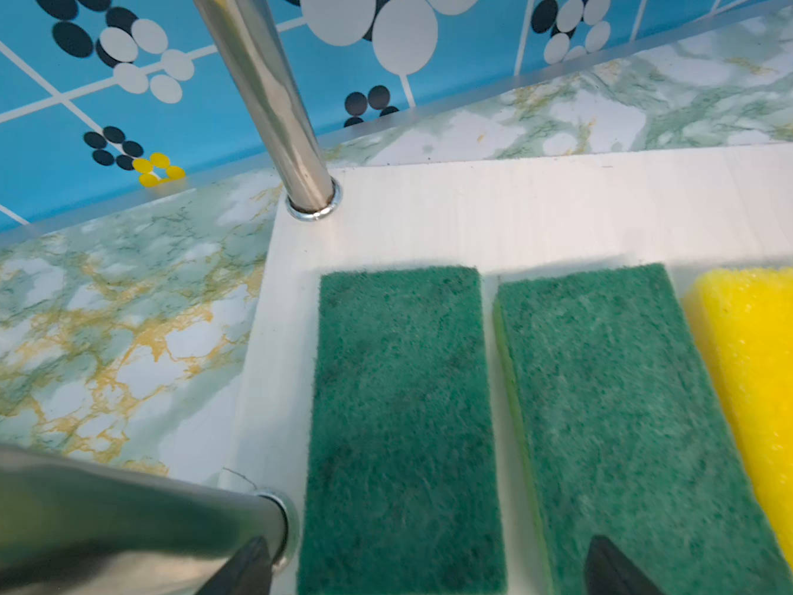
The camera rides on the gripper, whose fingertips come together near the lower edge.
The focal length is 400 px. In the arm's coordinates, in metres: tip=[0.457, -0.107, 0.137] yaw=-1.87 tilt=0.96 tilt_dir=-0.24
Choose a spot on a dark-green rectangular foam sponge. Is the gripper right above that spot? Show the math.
Dark-green rectangular foam sponge: pixel (630, 456)
Spot straight below the gripper: (431, 557)
Gap right in the picture ≈ 0.068 m
Gap up in the picture ≈ 0.027 m
Picture right, in the arm's axes = (cos(yaw), sin(yaw)) = (cos(-1.87), sin(-1.87)) = (-0.295, -0.956)
Picture up, in the arm's axes = (-sin(yaw), cos(yaw)) = (0.956, -0.295)
Move = gap right * picture right + gap up * picture up = 0.068 * (-0.295, -0.956) + 0.027 * (0.956, -0.295) = (0.006, -0.073) m
Goal = tip + move = (0.457, -0.107) + (0.006, -0.073) = (0.463, -0.180) m
Distance to move = sqrt(0.006^2 + (-0.073)^2) = 0.073 m
Lined up (within 0.02 m)? 0.073 >= 0.02, so no
